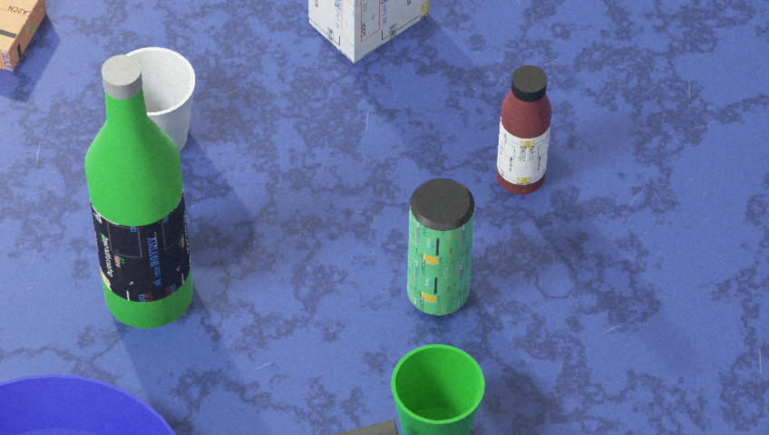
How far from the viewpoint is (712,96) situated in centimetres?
222.4

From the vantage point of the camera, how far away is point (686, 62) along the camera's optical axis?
2247mm

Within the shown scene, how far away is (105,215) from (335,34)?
0.38 meters

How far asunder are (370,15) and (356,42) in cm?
2.9

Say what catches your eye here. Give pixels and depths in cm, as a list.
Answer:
- can (440,246): 199.1 cm
- cup (437,391): 200.9 cm

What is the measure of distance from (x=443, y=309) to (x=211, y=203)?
0.24 meters

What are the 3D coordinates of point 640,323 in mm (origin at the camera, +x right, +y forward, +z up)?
(219, 2078, -91)

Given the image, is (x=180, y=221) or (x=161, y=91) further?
(x=161, y=91)

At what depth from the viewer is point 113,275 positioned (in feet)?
6.62

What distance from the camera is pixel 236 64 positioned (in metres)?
2.24

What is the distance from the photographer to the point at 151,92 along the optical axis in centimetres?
218.3

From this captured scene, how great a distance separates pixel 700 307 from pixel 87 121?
57.6 cm

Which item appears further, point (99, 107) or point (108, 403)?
point (99, 107)

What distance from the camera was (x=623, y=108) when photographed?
221.5cm

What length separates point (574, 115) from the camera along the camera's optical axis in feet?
7.25

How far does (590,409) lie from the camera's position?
2.03 m

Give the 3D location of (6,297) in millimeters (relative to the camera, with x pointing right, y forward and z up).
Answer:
(-324, 2087, -69)

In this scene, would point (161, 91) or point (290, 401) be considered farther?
point (161, 91)
